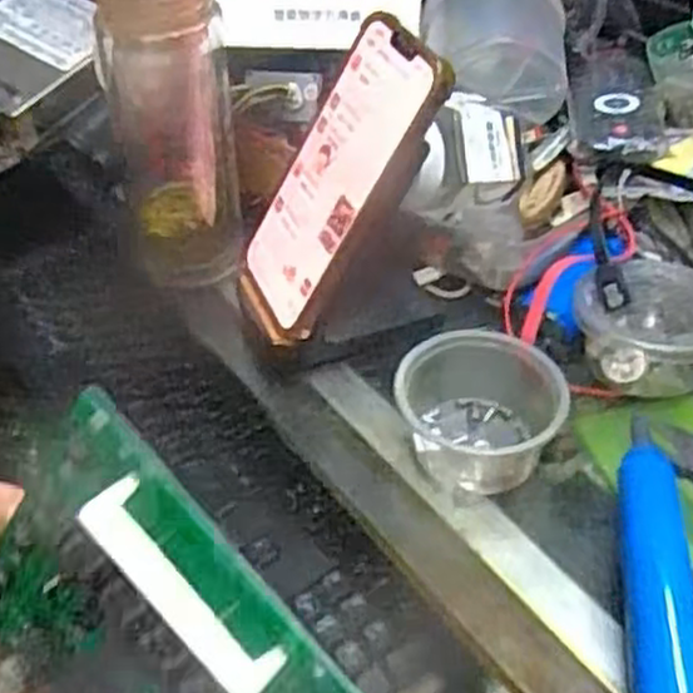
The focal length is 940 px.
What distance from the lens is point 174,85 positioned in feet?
1.571

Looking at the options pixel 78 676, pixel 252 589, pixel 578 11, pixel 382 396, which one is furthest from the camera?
pixel 578 11

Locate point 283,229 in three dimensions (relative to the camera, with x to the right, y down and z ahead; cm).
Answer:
(-3.4, -6.3, 49.7)

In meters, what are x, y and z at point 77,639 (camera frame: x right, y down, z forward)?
(-0.068, 0.073, 0.241)

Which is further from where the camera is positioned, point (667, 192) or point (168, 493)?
point (667, 192)

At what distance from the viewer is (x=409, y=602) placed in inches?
20.14

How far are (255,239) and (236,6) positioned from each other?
148 mm

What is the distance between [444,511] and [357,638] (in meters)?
0.105

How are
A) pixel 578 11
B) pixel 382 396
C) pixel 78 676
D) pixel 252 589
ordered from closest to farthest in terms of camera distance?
pixel 252 589, pixel 78 676, pixel 382 396, pixel 578 11

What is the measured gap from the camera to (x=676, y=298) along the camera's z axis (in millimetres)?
487

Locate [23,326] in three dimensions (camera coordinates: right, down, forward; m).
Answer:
(-0.241, -0.016, 0.695)

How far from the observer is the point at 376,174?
0.444m

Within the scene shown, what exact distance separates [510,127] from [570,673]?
280mm

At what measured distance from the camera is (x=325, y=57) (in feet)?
1.839

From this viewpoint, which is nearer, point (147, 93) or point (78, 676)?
point (78, 676)

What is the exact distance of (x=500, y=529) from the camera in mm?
429

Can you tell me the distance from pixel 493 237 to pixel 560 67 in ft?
0.355

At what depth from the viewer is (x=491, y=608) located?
0.398 meters

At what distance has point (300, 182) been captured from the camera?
1.597ft

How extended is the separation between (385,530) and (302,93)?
274 mm

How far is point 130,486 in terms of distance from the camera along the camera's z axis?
19.8 cm

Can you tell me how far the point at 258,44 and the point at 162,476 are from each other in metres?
0.418

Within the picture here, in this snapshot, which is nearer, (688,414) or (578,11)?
(688,414)
